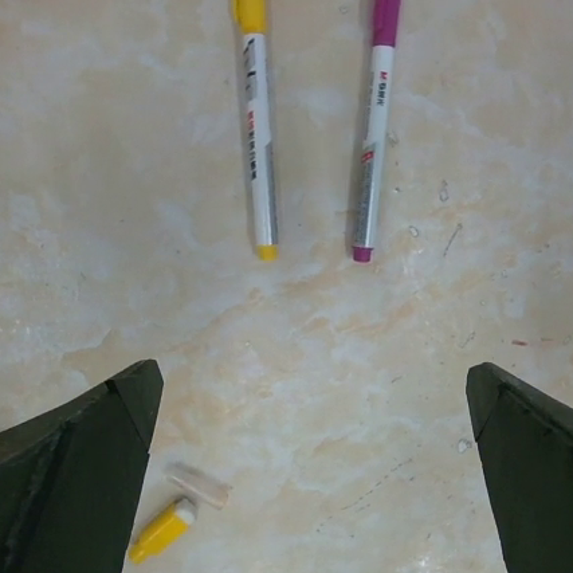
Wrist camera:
Prompt: Would a block dropped immediately to the image-left of the purple cap at column 391, row 12 crowd the space between the purple cap at column 391, row 12 and the yellow cap at column 176, row 519?
Response: yes

Prompt: Tapping the yellow cap at column 176, row 519 on its right edge sends it which way, toward the centre or away from the centre of the image?
Response: away from the centre

Prompt: If one arm comes in from the left edge of the photo and another from the right, which arm is nearer to the purple cap at column 391, row 12, right or left?
Response: right

